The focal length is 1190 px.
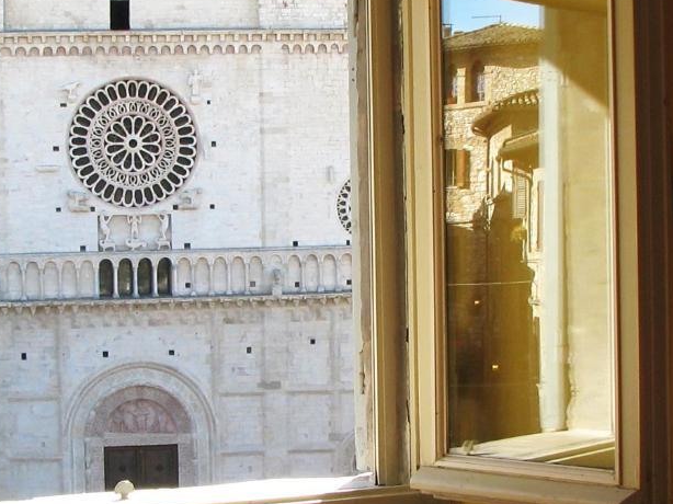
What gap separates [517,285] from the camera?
1933 millimetres

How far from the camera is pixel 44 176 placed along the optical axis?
16.0 meters

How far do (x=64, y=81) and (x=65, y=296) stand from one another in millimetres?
2841

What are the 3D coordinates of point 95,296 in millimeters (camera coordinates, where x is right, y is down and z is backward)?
(-3206, 592, -15897)

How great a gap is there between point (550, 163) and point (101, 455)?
1560 cm

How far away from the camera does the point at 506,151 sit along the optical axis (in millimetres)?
1928

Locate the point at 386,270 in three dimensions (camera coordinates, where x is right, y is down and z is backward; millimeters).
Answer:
(85, 31, -2034)

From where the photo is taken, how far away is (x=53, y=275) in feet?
52.2

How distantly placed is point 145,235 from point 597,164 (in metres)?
14.4

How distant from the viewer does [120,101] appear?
52.6 feet

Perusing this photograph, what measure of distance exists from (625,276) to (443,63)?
483 mm

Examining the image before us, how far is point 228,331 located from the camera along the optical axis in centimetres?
1637

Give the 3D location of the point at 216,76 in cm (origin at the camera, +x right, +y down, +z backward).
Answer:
(-162, -238, -1626)

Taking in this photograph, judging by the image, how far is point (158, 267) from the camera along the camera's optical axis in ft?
52.4

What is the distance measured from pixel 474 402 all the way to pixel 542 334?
0.16 metres

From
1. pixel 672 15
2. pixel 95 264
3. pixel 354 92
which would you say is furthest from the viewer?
pixel 95 264

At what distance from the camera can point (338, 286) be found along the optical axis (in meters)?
16.3

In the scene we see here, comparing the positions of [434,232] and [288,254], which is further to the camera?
[288,254]

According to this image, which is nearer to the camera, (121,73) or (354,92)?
(354,92)

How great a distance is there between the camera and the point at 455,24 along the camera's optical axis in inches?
76.3

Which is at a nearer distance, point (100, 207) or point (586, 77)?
point (586, 77)

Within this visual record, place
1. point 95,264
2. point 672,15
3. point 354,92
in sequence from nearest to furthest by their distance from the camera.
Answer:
1. point 672,15
2. point 354,92
3. point 95,264

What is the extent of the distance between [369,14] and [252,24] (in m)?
14.4
